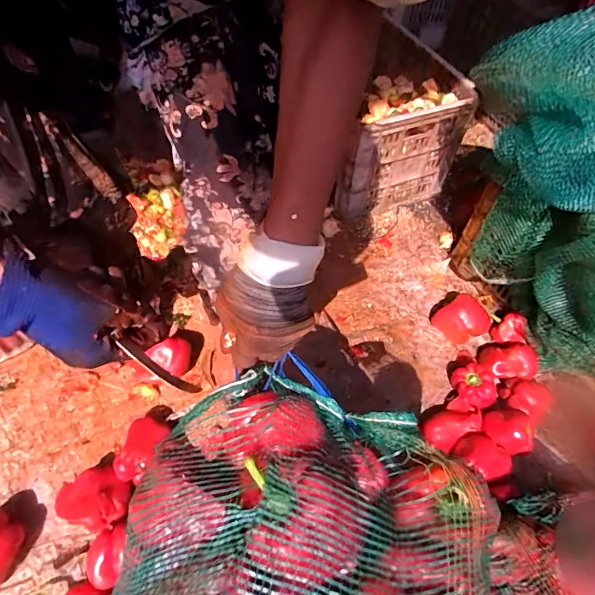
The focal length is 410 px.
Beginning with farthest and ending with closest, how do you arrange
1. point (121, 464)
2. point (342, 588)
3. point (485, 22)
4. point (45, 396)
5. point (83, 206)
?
point (485, 22) → point (45, 396) → point (121, 464) → point (83, 206) → point (342, 588)

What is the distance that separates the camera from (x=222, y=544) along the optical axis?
33.0 centimetres

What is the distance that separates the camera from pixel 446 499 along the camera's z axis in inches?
14.10

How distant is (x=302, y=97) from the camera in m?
0.31

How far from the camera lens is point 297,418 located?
39.1 centimetres

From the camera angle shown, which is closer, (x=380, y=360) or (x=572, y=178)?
(x=572, y=178)

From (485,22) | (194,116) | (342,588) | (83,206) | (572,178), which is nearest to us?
(342,588)

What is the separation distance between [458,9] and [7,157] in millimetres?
1415

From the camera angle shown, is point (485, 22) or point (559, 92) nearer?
point (559, 92)

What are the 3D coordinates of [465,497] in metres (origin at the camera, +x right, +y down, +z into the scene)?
(0.150, 0.178, 0.358)

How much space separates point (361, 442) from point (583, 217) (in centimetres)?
48.8

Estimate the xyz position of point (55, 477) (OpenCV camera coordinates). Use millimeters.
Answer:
(-414, 309, 713)

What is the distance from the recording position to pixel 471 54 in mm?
1241

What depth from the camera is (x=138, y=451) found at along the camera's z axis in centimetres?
68.0

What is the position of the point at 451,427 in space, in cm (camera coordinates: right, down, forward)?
(29.2, 24.7, 76.6)

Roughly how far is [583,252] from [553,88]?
0.777 feet

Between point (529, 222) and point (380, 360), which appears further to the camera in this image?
point (380, 360)

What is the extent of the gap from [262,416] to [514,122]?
57.8 centimetres

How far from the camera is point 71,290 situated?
1.036ft

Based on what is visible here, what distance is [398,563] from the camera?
0.32m

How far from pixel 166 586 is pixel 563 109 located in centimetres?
71.2

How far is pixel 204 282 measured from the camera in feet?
1.64

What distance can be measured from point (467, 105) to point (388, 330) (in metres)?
0.55
